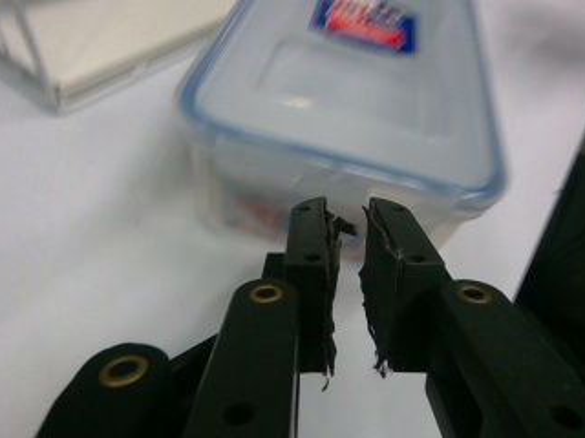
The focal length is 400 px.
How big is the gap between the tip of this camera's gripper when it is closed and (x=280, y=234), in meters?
0.067

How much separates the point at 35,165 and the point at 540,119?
12.74 inches

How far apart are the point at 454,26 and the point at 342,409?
0.190 metres

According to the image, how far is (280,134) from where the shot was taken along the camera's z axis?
13.1 cm

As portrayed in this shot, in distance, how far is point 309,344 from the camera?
0.079 m

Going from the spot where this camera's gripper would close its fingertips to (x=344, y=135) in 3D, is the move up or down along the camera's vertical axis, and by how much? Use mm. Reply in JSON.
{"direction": "up", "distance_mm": 35}

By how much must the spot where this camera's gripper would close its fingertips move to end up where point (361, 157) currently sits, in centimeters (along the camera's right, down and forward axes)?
(0.8, -2.7, 2.0)

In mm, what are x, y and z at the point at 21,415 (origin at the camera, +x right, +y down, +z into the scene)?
(-87, 63, 130)

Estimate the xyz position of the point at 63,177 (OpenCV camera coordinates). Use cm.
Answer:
(-10.8, -1.9, 18.9)

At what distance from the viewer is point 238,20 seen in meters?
0.167

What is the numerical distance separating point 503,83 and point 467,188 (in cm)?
22.7

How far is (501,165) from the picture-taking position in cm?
14.6

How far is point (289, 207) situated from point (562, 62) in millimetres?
341

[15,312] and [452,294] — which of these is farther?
[15,312]

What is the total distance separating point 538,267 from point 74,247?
0.975 ft

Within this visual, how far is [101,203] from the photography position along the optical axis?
0.602 ft

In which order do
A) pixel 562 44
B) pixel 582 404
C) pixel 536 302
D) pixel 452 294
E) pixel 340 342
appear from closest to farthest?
1. pixel 582 404
2. pixel 452 294
3. pixel 340 342
4. pixel 536 302
5. pixel 562 44

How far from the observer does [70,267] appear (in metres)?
0.163

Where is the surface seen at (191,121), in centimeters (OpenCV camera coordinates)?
(-3.3, -3.2, 13.2)

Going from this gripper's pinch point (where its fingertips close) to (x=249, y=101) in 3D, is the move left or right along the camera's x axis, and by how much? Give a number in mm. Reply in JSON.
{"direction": "left", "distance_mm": 30}

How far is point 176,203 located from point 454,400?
0.153m

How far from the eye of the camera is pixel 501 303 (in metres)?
0.068

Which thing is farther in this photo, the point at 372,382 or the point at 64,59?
the point at 64,59

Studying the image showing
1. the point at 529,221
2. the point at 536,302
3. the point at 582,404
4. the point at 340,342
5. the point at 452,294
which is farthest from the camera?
the point at 536,302

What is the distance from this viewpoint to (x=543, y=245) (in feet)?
0.957

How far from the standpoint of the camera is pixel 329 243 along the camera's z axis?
0.294ft

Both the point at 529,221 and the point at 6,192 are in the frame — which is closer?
the point at 6,192
